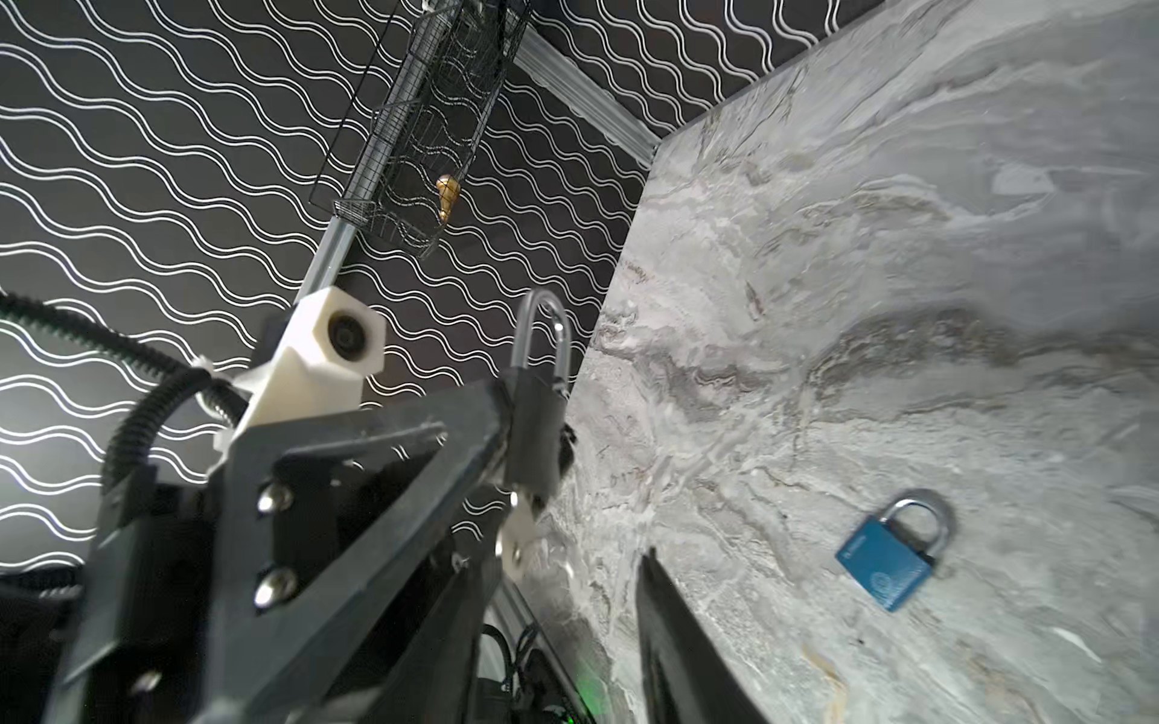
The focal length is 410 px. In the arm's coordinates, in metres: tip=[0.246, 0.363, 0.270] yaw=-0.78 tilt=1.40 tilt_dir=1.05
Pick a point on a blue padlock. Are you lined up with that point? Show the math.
Blue padlock: at (883, 564)
Spot straight below the gripper: (994, 689)
Gap right in the picture ≈ -0.013 m
Gap up in the picture ≈ 0.055 m
Picture right, in the arm's axes = (cos(yaw), sin(yaw)) = (cos(-0.78), sin(-0.78)) = (0.711, -0.703)
Picture up, in the arm's axes = (-sin(yaw), cos(yaw)) = (0.703, 0.711)
Move = gap right · picture right + gap up · picture up = -0.013 · (0.711, -0.703) + 0.055 · (0.703, 0.711) = (0.029, 0.048) m
New position = tip + move = (0.246, 0.363) + (0.029, 0.048) = (0.275, 0.411) m
Length of the move = √(0.029² + 0.048²) = 0.056 m
Lined up (within 0.02 m)? 0.056 ≥ 0.02, so no
